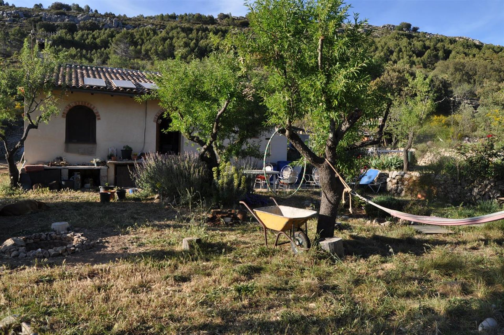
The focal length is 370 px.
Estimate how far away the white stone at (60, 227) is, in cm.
598.4
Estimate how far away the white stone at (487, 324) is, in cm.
325.2
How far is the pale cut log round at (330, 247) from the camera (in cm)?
504.3
